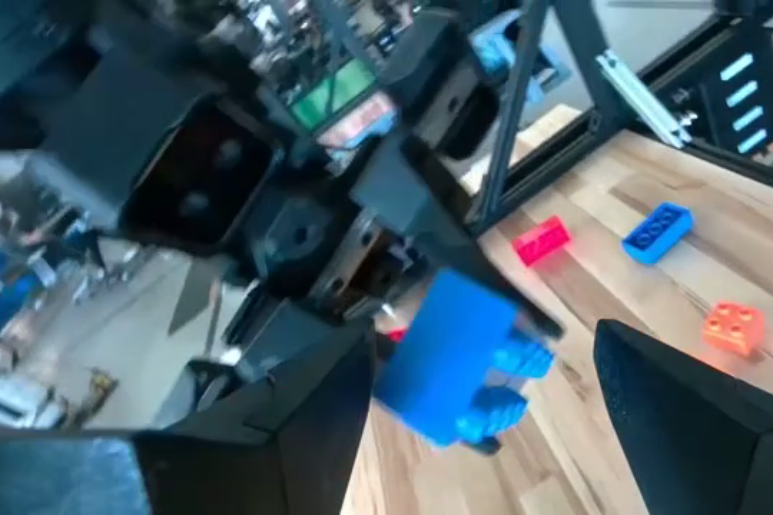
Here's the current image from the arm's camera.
**Question:** Relative to the orange block at 732,328, does the gripper go away from or toward it when sliding slightly left in the camera's view?
A: toward
B: away from
**Answer:** B

**Question:** If the image were flipped top to bottom before planning, on which side, right or left, would the blue block at 666,226 appear?
A: left
B: right
**Answer:** B

**Question:** Sweeping your gaze down the frame from its upper edge, which would you notice first, the blue block at 666,226 or the orange block at 732,328?
A: the orange block
B: the blue block
**Answer:** B

**Question:** If the camera swivels sideways, in which direction, left or right, does the blue block at 666,226 get centred before it is lost?
A: right
B: left
**Answer:** A

